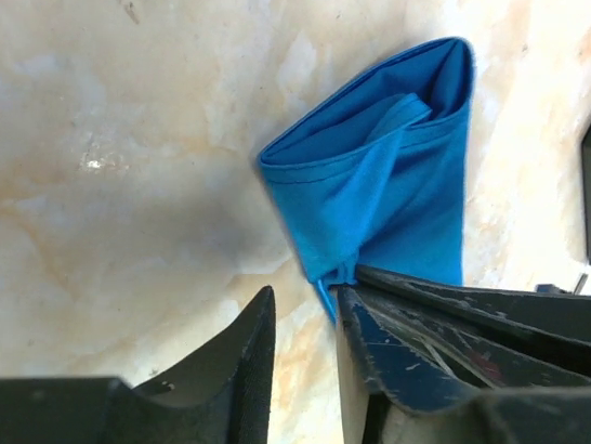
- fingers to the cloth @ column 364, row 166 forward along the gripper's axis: 2.8 cm
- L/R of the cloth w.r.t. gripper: Right
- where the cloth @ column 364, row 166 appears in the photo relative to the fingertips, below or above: Above
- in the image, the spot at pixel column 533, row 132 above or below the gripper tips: Above
